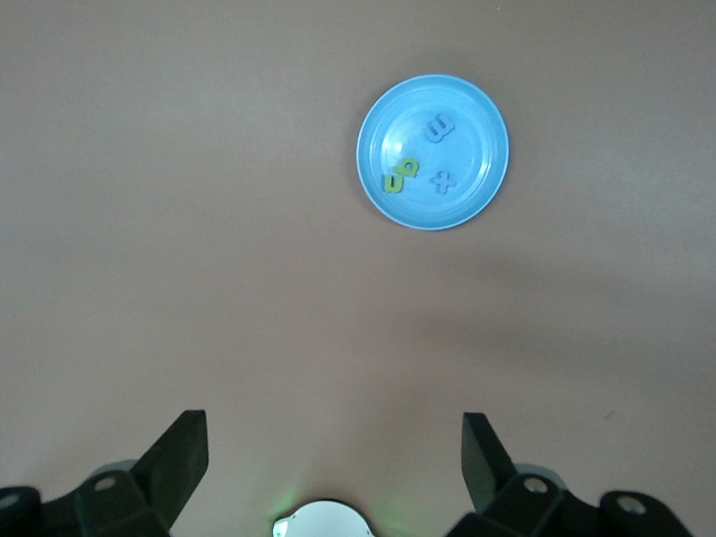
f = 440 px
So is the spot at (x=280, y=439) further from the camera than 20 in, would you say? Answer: Yes
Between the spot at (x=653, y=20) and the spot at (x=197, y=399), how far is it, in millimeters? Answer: Just about 835 mm.
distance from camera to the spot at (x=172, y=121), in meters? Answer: 0.609 m, roughly.
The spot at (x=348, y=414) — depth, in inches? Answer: Approximately 26.9 in.
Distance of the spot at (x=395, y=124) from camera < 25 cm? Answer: No
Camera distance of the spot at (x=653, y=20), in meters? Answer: It's about 0.542 m away.
